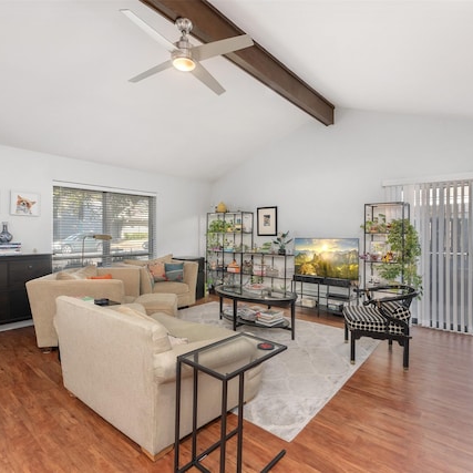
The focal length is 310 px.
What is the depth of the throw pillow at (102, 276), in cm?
424.4
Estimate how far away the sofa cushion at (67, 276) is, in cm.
361.7
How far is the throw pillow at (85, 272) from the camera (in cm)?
410.9
